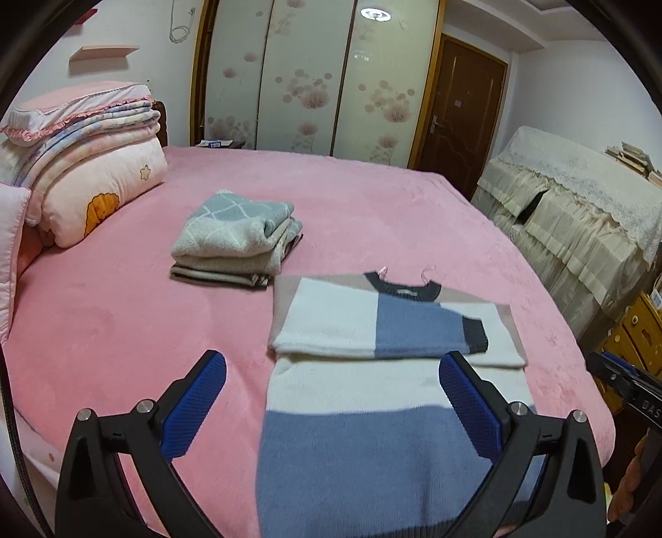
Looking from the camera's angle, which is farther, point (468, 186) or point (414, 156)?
point (468, 186)

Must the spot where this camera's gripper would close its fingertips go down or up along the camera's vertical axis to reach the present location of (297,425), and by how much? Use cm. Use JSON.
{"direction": "down", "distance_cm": 14.4}

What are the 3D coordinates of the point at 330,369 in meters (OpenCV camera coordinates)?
(0.001, 0.127, 0.350)

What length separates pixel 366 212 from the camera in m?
0.825

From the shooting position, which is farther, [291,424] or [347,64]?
[347,64]

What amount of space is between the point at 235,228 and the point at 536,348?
0.687 metres

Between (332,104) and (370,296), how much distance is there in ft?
6.668

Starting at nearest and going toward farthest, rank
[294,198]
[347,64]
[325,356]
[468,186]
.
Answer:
[325,356] → [294,198] → [347,64] → [468,186]

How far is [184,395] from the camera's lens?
70 mm

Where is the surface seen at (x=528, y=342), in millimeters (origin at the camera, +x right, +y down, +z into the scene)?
(441, 137, 427)

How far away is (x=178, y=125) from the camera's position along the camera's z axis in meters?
1.688

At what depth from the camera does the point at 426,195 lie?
109.5 cm

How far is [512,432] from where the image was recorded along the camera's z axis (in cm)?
5.1

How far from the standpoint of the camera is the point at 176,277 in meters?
0.466

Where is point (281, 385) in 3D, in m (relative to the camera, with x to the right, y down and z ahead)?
(-0.066, 0.141, 0.321)

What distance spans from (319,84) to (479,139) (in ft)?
6.476

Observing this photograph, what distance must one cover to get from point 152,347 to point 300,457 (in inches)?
11.15

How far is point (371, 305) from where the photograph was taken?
446 millimetres

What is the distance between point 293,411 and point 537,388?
17.83 inches

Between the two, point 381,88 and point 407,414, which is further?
point 381,88

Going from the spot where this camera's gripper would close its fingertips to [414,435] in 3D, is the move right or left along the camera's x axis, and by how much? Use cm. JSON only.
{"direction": "right", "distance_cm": 11.0}

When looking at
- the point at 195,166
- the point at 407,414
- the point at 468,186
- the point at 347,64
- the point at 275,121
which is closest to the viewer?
the point at 407,414

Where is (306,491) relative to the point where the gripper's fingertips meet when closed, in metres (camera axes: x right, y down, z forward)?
(-0.026, 0.201, 0.084)

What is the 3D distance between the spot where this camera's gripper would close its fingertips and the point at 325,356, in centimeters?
24.9

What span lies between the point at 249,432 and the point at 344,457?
4.72 inches

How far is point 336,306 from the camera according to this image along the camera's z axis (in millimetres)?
431

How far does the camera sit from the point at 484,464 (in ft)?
0.774
